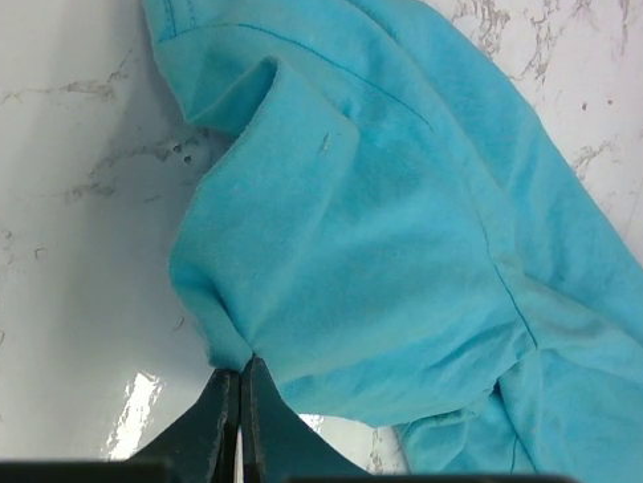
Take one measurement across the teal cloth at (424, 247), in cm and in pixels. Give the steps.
Actual size ≈ 16.3 cm
Edges: (338, 414), (510, 82)
Apparent size = sqrt((510 - 338)^2 + (414 - 82)^2) = 374 px
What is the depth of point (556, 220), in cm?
26.6
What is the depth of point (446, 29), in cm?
20.9
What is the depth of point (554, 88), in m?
0.268
